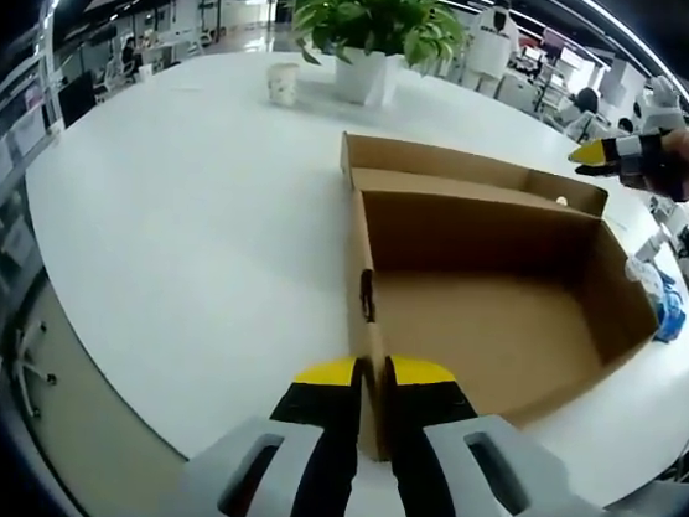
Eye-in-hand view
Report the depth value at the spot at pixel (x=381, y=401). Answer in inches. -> 3.6
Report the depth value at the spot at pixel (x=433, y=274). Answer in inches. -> 8.6
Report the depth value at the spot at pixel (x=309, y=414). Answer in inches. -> 2.8
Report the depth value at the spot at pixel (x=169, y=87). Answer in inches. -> 24.2
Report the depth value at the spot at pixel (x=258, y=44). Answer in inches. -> 149.3
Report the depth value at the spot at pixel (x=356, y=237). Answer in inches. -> 5.8
